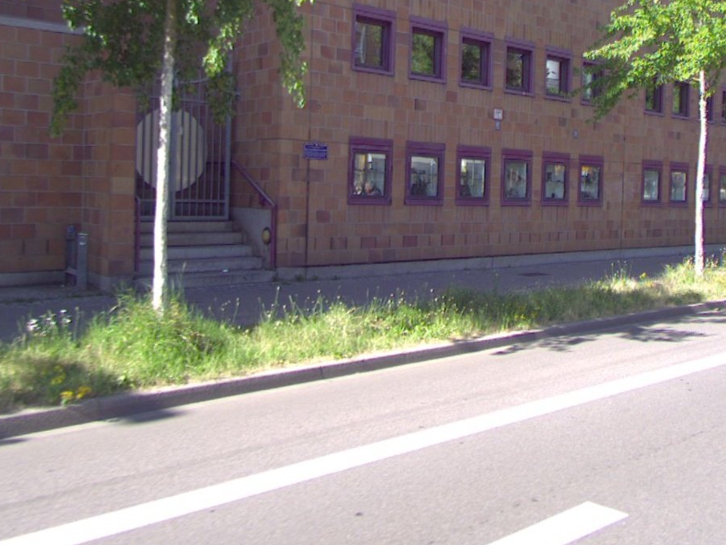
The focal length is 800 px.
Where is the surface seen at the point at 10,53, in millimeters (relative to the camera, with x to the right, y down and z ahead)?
(-4428, -2642, 9794)

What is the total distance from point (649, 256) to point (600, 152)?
8.64 ft

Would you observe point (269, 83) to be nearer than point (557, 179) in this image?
Yes

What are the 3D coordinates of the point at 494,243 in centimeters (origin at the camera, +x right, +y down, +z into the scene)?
(239, -52, 1449)

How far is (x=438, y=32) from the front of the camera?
13256 mm

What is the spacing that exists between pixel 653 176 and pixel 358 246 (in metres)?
9.03

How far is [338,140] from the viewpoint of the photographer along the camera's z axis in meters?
12.0

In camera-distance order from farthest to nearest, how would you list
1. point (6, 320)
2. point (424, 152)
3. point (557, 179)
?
point (557, 179) → point (424, 152) → point (6, 320)

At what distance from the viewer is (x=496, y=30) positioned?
14.0 meters

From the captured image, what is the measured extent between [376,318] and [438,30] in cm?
621

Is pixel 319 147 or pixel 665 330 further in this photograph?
pixel 319 147

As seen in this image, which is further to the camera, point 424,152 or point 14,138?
point 424,152

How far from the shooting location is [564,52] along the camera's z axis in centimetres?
1537

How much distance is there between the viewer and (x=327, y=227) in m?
12.0

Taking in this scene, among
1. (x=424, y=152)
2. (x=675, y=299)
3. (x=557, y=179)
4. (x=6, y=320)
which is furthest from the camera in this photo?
(x=557, y=179)

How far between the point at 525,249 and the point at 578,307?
5.01 meters

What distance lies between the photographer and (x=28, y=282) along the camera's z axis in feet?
33.7

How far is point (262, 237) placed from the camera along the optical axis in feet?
39.1

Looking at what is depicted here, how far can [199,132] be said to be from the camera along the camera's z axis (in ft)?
38.7

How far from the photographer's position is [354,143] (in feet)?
40.1

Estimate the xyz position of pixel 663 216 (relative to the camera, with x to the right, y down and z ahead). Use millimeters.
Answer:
(6877, -1249, 18135)

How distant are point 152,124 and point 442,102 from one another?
4895mm

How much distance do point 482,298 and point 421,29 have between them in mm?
5195
